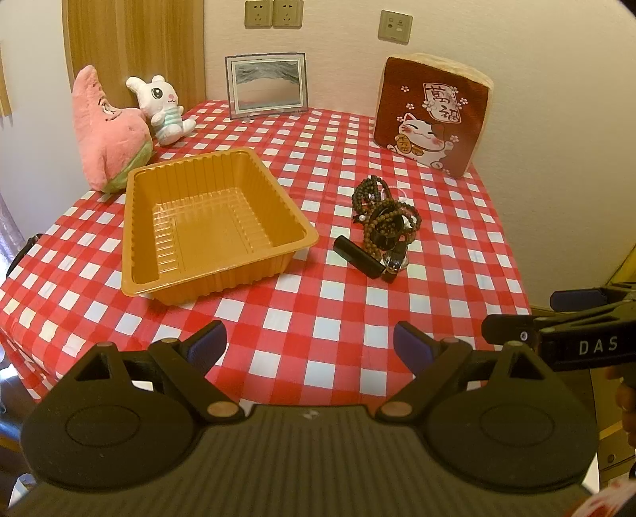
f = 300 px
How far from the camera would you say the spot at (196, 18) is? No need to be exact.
about 60 centimeters
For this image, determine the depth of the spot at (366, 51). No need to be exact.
about 66 centimeters
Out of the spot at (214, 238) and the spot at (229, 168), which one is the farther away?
the spot at (229, 168)
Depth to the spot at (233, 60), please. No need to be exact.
about 61 centimeters
